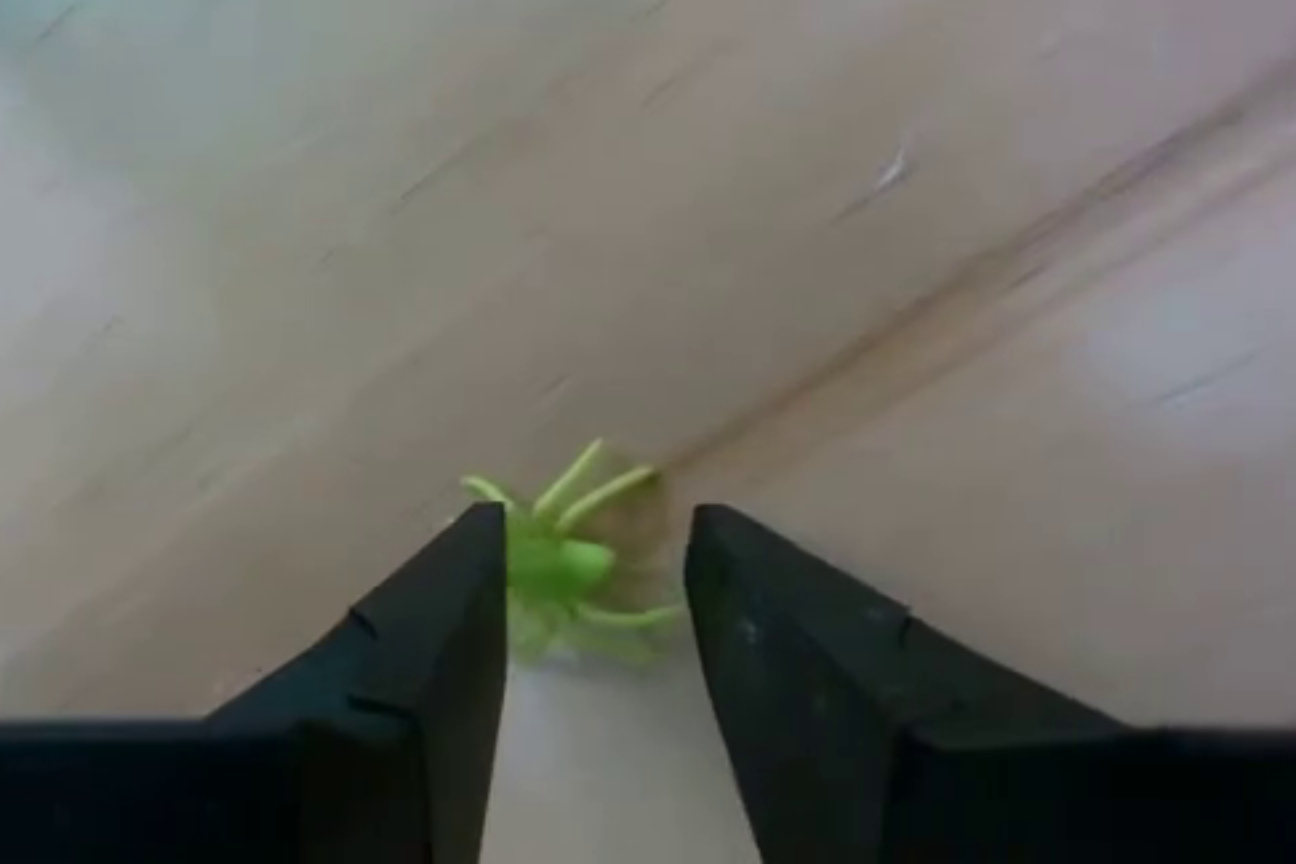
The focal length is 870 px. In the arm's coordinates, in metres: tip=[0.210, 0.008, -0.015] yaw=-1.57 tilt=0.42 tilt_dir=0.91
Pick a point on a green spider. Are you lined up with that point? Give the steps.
Green spider: pixel (561, 566)
Spot straight below the gripper: (605, 542)
Gap right in the image ≈ -0.005 m
Gap up in the image ≈ -0.003 m
Image right, in the arm's axes = (cos(yaw), sin(yaw)) = (cos(-1.57), sin(-1.57)) = (0.001, -1.000)
Image up, in the arm's axes = (-sin(yaw), cos(yaw)) = (1.000, 0.001)
Move = gap right × image right + gap up × image up = -0.005 × (0.001, -1.000) + (-0.003) × (1.000, 0.001) = (-0.003, 0.005) m
New position = tip + move = (0.210, 0.008) + (-0.003, 0.005) = (0.207, 0.013) m
Distance to move = √((-0.003)² + 0.005²) = 0.006 m
Lined up (within 0.02 m)? 0.006 < 0.02, so yes
